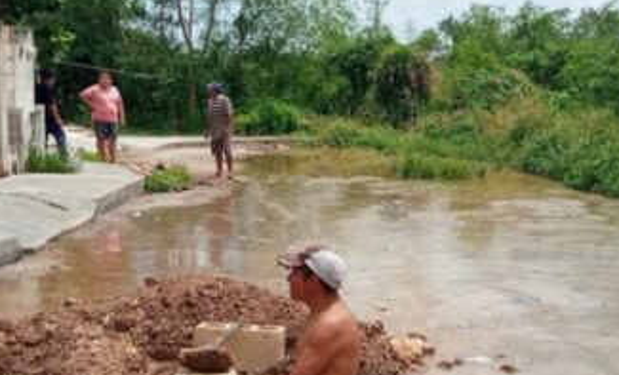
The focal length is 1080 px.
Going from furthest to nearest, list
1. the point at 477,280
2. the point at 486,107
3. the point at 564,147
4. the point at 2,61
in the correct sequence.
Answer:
the point at 486,107 → the point at 564,147 → the point at 2,61 → the point at 477,280

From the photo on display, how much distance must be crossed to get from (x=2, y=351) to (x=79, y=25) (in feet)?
111

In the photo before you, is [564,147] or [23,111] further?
[564,147]

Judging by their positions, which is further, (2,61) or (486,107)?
(486,107)

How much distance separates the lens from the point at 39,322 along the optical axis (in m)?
6.98

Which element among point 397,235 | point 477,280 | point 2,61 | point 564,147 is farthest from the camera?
point 564,147

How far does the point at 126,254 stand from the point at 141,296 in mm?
3737

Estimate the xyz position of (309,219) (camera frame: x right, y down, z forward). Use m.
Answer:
(0.00, 0.43, 14.14)

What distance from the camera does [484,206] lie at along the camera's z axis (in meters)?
16.2

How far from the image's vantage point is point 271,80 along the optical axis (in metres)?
39.3

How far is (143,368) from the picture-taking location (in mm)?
6575

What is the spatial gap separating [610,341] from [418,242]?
478 cm

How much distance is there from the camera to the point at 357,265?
1052 centimetres

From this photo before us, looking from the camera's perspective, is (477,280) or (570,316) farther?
(477,280)

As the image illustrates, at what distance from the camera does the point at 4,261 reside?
10.3 meters

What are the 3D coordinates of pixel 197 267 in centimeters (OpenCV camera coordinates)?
(-106, 76, 1032)

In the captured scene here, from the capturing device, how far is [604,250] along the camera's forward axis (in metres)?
11.9

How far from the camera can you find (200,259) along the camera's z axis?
1079 cm

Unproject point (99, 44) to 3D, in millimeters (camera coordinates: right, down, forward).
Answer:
(-7412, -5064, 39071)

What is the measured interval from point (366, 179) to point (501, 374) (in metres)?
14.0

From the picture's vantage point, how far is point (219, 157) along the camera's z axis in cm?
1969

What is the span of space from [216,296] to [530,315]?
2612 millimetres

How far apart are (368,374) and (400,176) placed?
14.9 metres
